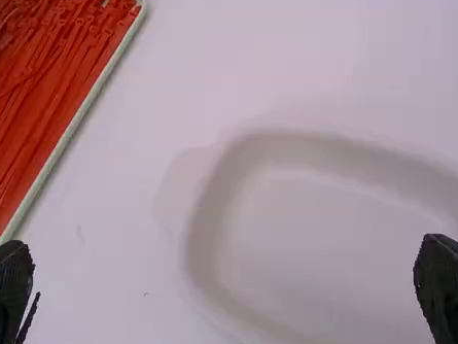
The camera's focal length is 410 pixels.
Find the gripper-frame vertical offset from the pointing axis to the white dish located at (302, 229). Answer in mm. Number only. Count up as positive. -124
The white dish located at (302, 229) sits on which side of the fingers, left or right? right
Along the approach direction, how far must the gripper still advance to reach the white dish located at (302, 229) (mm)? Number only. 149
